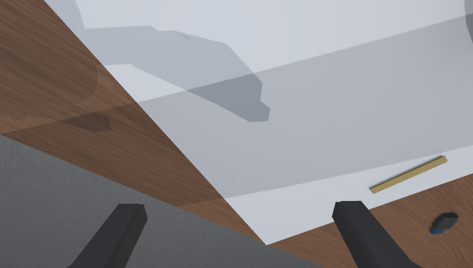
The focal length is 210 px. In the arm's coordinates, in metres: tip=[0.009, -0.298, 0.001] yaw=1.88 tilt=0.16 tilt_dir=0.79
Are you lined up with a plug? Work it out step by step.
Plug: at (443, 223)
Going straight down, the gripper lands at: (232, 136)
Gap right in the picture ≈ 0.222 m
Gap up in the picture ≈ -0.124 m
Picture right, in the arm's axes = (cos(yaw), sin(yaw)) = (cos(1.88), sin(1.88)) = (-0.304, 0.953)
Picture up, in the arm's axes = (-sin(yaw), cos(yaw)) = (-0.953, -0.304)
Move = gap right · picture right + gap up · picture up = 0.222 · (-0.304, 0.953) + (-0.124) · (-0.953, -0.304) = (0.051, 0.249) m
New position = tip + move = (0.009, -0.298) + (0.051, 0.249) = (0.060, -0.049) m
Length of the move = √(0.051² + 0.249²) = 0.254 m
Lined up (within 0.02 m)? 0.254 ≥ 0.02, so no
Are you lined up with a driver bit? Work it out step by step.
Driver bit: at (409, 174)
Going straight down, the gripper lands at: (232, 136)
Gap right in the picture ≈ 0.150 m
Gap up in the picture ≈ -0.048 m
Picture right, in the arm's axes = (cos(yaw), sin(yaw)) = (cos(1.88), sin(1.88)) = (-0.304, 0.953)
Picture up, in the arm's axes = (-sin(yaw), cos(yaw)) = (-0.953, -0.304)
Move = gap right · picture right + gap up · picture up = 0.150 · (-0.304, 0.953) + (-0.048) · (-0.953, -0.304) = (0.000, 0.158) m
New position = tip + move = (0.009, -0.298) + (0.000, 0.158) = (0.009, -0.140) m
Length of the move = √(0.000² + 0.158²) = 0.158 m
Lined up (within 0.02 m)? 0.158 ≥ 0.02, so no
